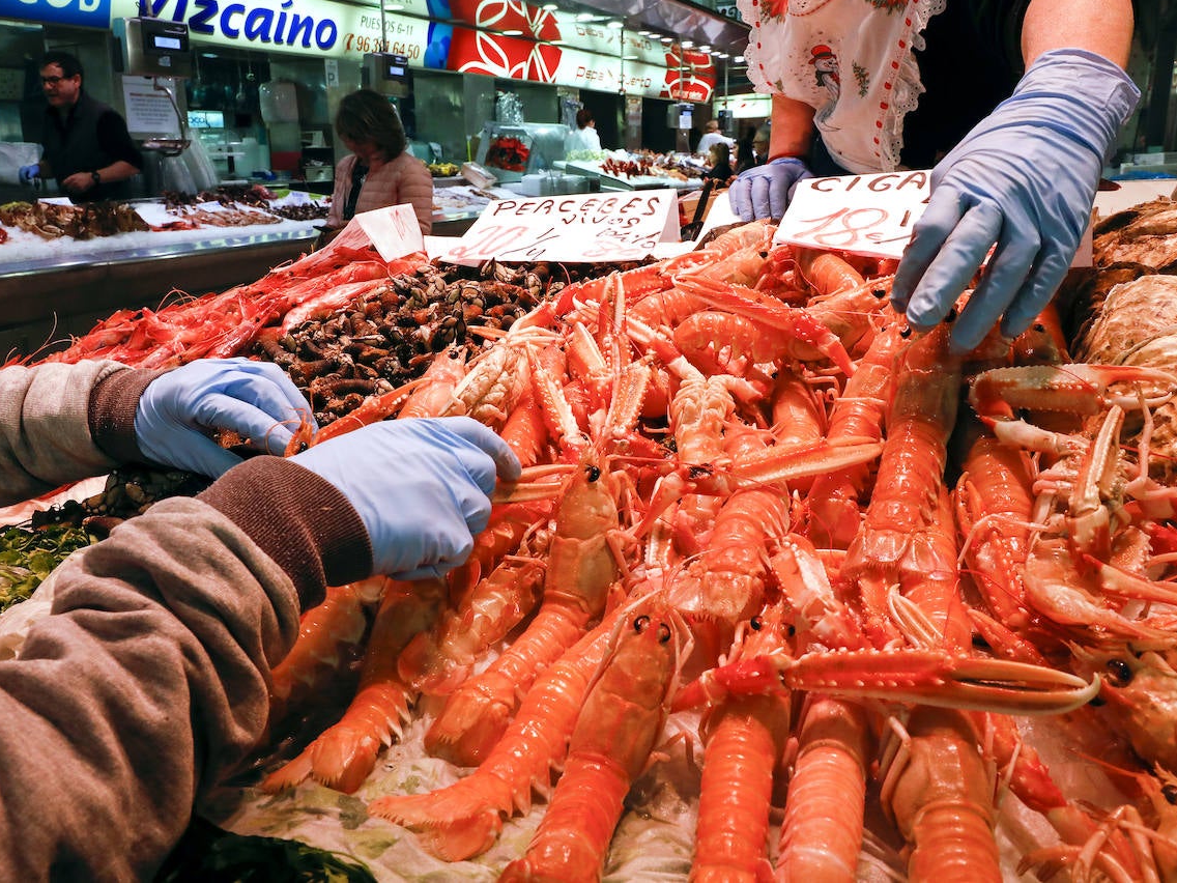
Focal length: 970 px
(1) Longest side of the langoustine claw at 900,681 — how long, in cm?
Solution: It comes to about 14.8 centimeters.
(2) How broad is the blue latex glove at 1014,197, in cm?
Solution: Around 8.7 centimeters, I'd say.
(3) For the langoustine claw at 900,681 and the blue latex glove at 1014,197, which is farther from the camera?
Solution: I think the blue latex glove.
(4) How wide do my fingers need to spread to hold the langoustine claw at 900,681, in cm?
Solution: The langoustine claw at 900,681: about 1.9 centimeters.
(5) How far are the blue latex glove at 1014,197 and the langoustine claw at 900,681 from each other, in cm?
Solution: My estimate is 29.8 centimeters.
